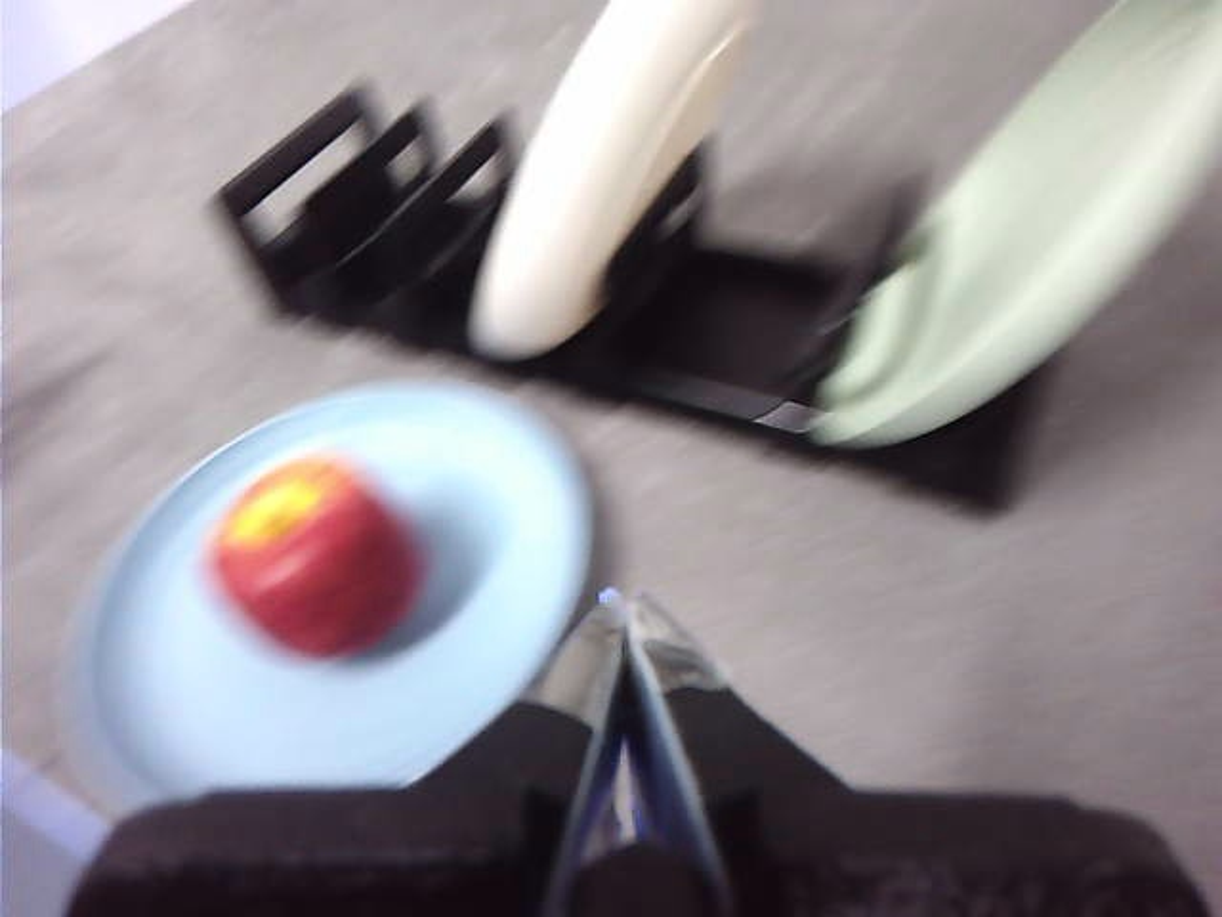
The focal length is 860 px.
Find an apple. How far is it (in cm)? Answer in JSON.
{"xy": [316, 551], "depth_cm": 28.5}
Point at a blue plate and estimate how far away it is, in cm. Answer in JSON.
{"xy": [499, 518], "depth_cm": 36.6}
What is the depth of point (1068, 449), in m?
0.356
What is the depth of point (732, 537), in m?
0.352
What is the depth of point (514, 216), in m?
0.290
